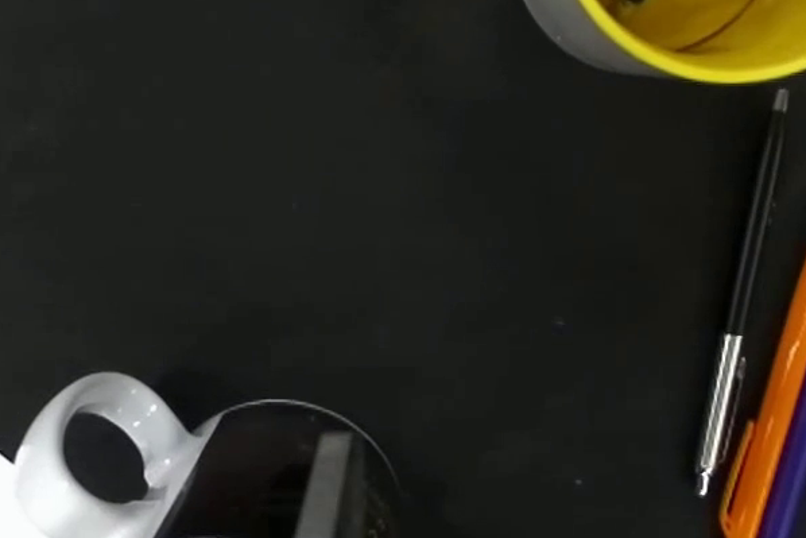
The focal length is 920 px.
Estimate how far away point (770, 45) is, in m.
0.22
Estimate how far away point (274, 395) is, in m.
0.32
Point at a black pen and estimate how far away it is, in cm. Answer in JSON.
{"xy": [728, 371], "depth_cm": 30.6}
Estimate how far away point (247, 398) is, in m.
0.32
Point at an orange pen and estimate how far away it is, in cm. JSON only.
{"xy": [746, 495], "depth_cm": 31.9}
